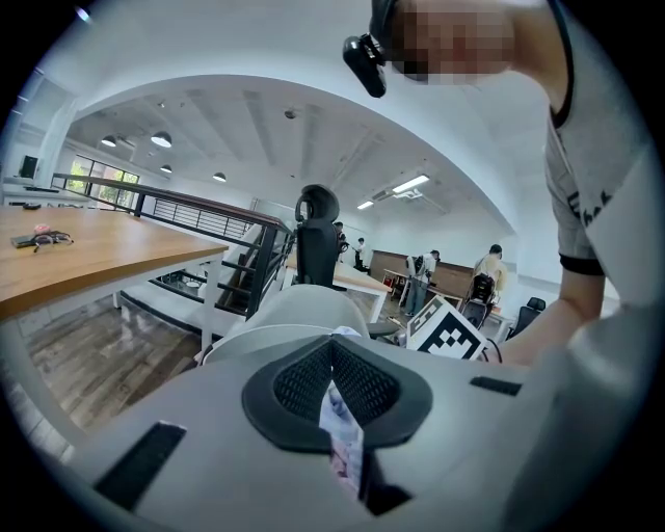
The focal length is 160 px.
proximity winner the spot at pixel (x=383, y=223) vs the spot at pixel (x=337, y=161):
spot at pixel (x=337, y=161)
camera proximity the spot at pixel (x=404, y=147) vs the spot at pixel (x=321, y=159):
spot at pixel (x=404, y=147)
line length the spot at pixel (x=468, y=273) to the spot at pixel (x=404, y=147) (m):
3.1
